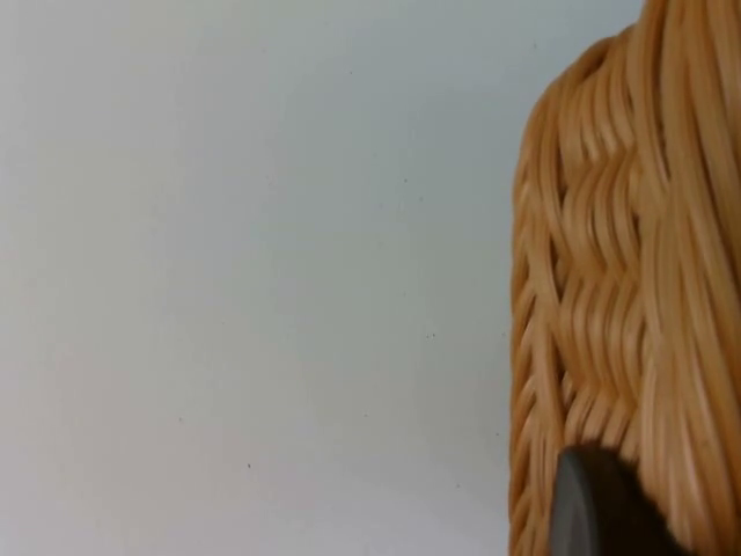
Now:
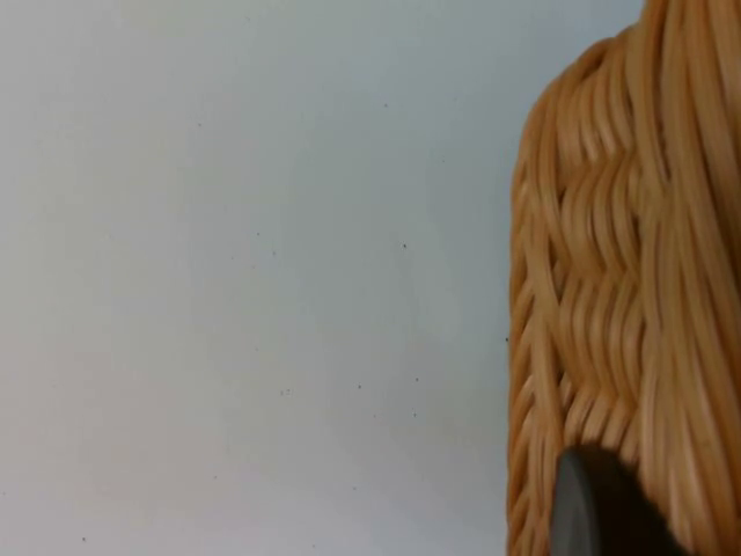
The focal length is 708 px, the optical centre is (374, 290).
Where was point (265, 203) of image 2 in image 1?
[410, 142]
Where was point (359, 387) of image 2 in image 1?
[501, 329]
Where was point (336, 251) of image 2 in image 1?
[479, 191]
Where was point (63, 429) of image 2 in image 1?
[227, 358]
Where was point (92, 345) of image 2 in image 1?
[251, 281]
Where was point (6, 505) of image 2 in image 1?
[178, 426]
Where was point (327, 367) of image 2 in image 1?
[469, 308]
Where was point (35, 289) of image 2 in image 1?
[200, 226]
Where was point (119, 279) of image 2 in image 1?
[274, 218]
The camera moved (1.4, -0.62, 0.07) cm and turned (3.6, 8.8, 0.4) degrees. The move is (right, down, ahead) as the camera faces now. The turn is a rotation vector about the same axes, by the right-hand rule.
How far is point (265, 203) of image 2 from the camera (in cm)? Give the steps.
Same point in image 1: (410, 142)
Lens distortion: small
With the camera's turn undone = (410, 142) rotated by (-3.6, -8.8, -0.4) degrees = (300, 188)
Shift in x = 300 - 265 = 35 px
Pixels from centre = 300 - 374 = -74 px
Depth = (focal length × move right - pixels from centre × move ahead) / shift = (708 × 1.4 - (-74) × 0.07) / 35 = (991.2 - (-5.18)) / 35 = 996.38 / 35 = 28.5 cm
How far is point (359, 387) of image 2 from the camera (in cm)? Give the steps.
Same point in image 1: (501, 329)
Lens distortion: small
With the camera's turn undone = (501, 329) rotated by (-3.6, -8.8, -0.4) degrees = (392, 372)
Shift in x = 392 - 359 = 33 px
Pixels from centre = 392 - 374 = 18 px
Depth = (focal length × move right - pixels from centre × move ahead) / shift = (708 × 1.4 - 18 × 0.07) / 33 = (991.2 - 1.26) / 33 = 989.94 / 33 = 30.0 cm
